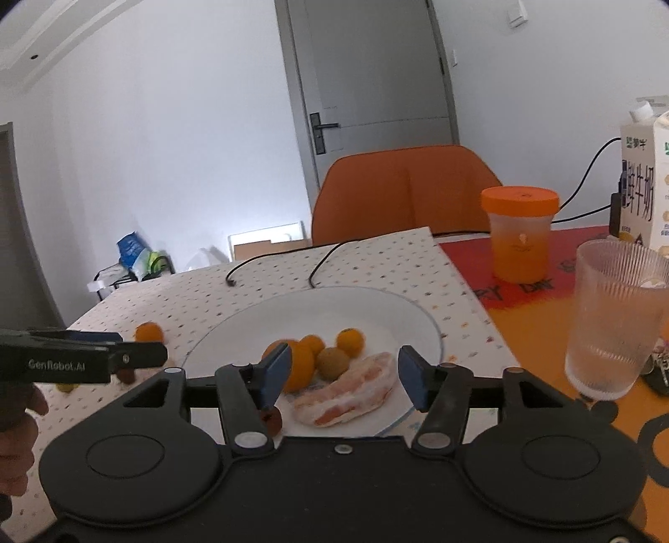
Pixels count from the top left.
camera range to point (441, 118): 151.4 centimetres
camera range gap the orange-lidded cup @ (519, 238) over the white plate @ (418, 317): 6.7 centimetres
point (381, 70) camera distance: 142.0 centimetres
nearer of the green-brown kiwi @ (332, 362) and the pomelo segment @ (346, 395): the pomelo segment
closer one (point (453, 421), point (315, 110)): point (453, 421)
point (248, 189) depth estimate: 170.0 centimetres
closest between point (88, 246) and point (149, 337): point (149, 337)
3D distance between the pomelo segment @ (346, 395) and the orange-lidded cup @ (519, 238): 26.3 centimetres
